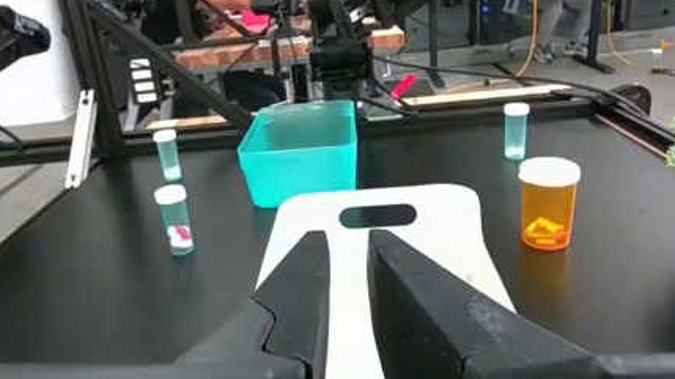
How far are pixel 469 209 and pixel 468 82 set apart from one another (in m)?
3.69

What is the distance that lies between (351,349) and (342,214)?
0.10 metres

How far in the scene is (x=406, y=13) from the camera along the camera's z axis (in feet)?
1.78

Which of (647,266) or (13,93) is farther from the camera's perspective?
(13,93)

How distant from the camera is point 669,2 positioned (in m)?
4.32

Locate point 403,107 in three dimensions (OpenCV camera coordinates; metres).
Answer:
(0.097, -0.122, 0.769)

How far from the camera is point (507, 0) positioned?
4.00 m

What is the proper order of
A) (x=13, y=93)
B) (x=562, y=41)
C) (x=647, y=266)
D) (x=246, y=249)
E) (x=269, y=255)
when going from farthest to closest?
(x=562, y=41) → (x=13, y=93) → (x=246, y=249) → (x=647, y=266) → (x=269, y=255)

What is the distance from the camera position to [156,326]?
379mm

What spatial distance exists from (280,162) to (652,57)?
15.188 feet

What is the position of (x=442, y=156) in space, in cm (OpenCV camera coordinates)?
(12.9, -4.1, 64.2)

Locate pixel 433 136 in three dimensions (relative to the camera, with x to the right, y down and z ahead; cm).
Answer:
(13.1, -7.4, 71.4)

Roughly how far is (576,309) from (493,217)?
13.9cm

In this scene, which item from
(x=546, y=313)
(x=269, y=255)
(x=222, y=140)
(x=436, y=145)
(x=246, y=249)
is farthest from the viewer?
(x=222, y=140)

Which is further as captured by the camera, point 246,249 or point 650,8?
point 650,8

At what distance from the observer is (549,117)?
2.421ft

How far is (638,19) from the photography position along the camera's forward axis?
4385mm

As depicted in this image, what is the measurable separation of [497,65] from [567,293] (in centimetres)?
410.9

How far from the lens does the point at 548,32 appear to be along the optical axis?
398.6 cm

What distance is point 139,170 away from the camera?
0.69 meters

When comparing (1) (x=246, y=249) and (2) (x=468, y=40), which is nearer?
(1) (x=246, y=249)

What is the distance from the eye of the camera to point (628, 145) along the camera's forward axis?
0.62 m

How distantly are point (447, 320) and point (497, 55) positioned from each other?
4470 mm
